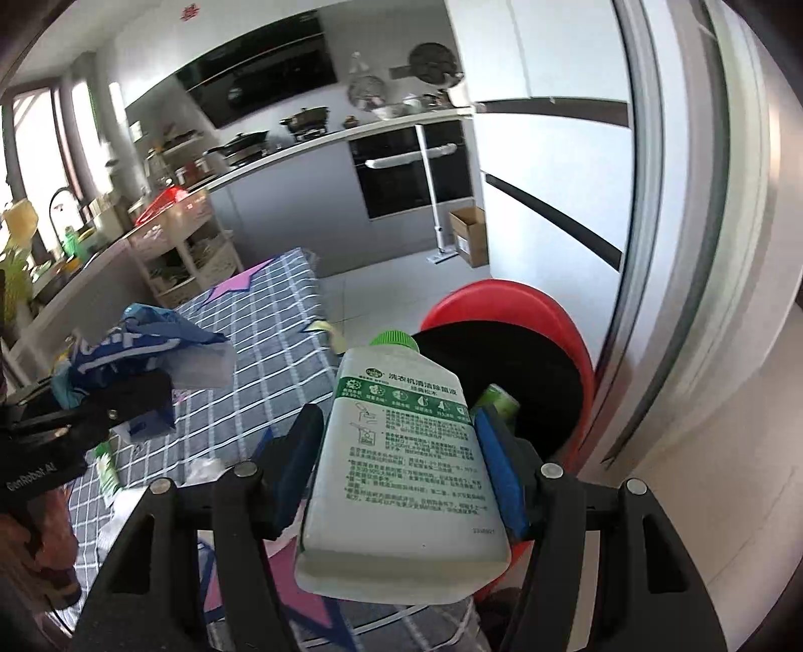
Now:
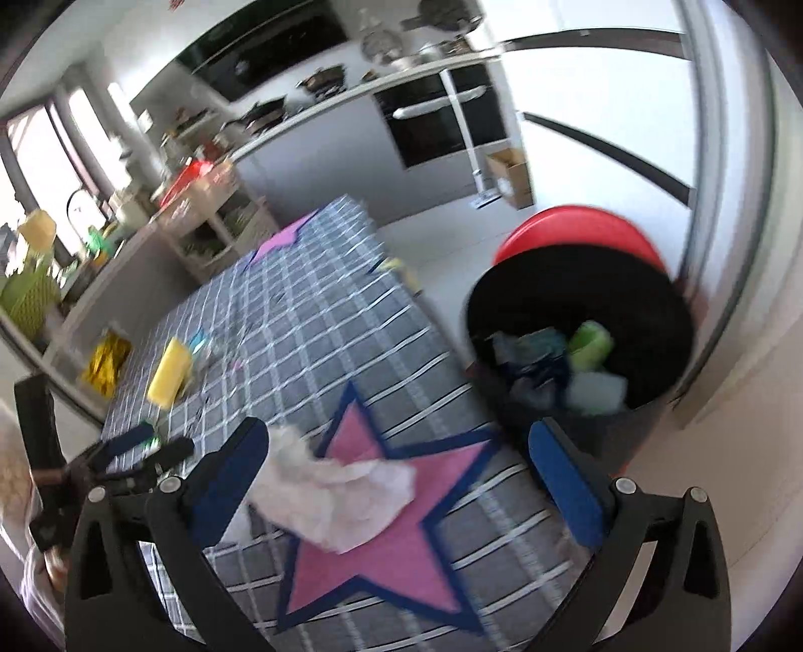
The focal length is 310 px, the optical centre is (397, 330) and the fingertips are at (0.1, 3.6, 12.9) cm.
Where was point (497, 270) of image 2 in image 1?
[421, 336]
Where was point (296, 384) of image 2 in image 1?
[227, 424]
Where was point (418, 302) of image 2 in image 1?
[337, 365]
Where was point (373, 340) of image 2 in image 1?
[293, 394]
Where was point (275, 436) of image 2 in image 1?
[204, 465]
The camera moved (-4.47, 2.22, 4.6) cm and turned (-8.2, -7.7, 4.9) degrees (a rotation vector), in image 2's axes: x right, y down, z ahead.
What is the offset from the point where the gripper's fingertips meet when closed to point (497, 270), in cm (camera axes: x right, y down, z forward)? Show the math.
Match in image 1: (421, 336)
Lens distortion: too large to triangulate
Depth ≈ 29.8 cm
Right of the camera ≈ 10.1 cm
Down from the camera ≈ -6.1 cm
From the fingertips = (right, down, depth) − fingertips = (10.1, -6.1, 29.8) − (0.1, 3.6, 12.9) = (10.0, -9.7, 16.9) cm
Between the fingers? no
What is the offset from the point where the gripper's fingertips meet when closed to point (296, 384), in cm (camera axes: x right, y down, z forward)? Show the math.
Match in image 1: (227, 424)
Lens distortion: too large to triangulate
Depth ≈ 31.2 cm
Right of the camera ≈ -10.6 cm
Down from the camera ≈ 5.7 cm
From the fingertips = (right, down, depth) − fingertips = (-10.6, 5.7, 31.2) − (0.1, 3.6, 12.9) = (-10.7, 2.1, 18.3) cm
Between the fingers? no
